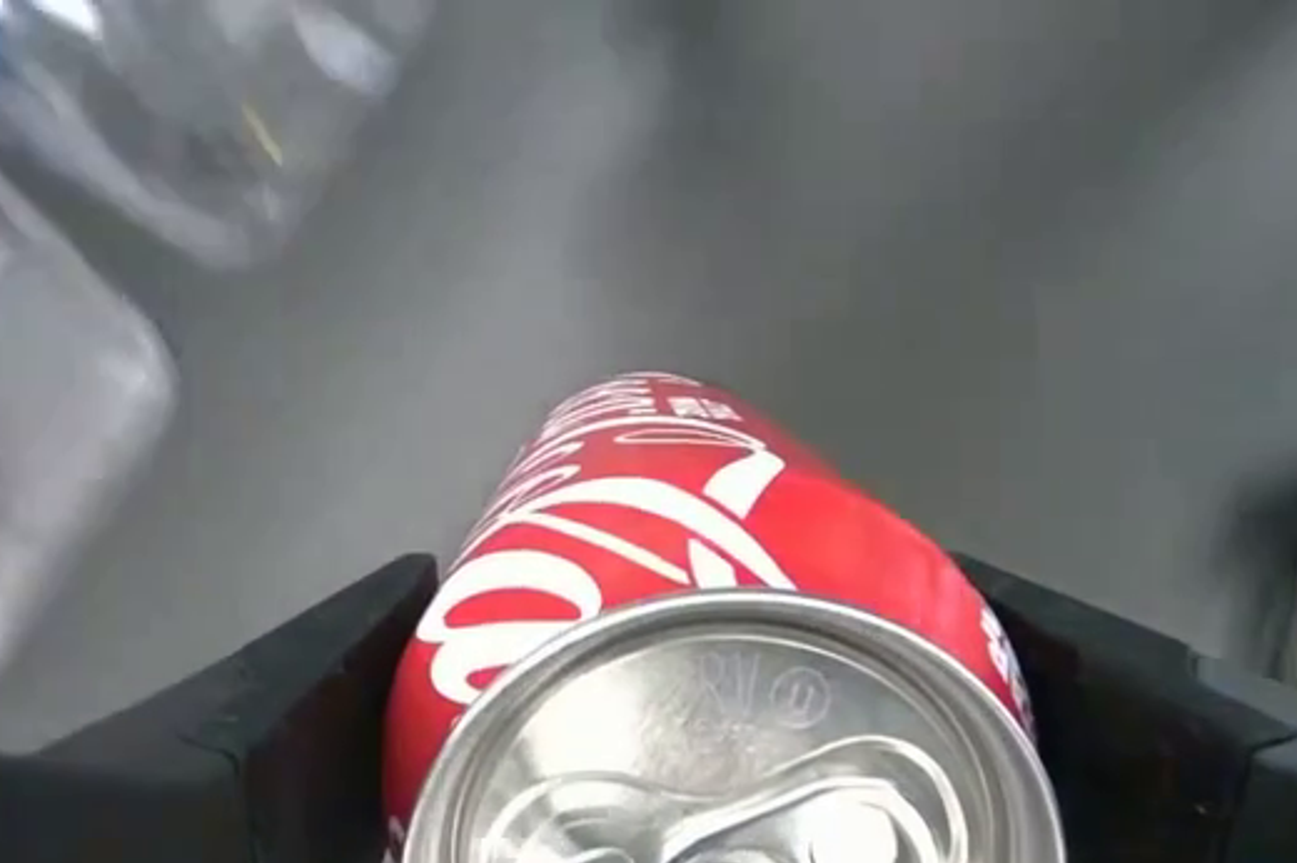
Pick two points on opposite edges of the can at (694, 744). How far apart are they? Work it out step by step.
Actual size ~ 4.8 cm
Edge pixels: (447, 744), (1031, 744)
Size in the image = 1031 - 447 = 584 px
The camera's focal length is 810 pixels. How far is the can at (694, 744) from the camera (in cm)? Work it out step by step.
Distance from the camera = focal length * actual size / size in the image = 810 * 4.8 / 584 = 6.7 cm
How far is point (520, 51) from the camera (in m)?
0.282
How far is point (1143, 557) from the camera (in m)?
0.275
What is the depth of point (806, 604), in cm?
6.4
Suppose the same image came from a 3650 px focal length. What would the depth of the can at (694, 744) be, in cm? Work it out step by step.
Distance from the camera = focal length * actual size / size in the image = 3650 * 4.8 / 584 = 30.0 cm
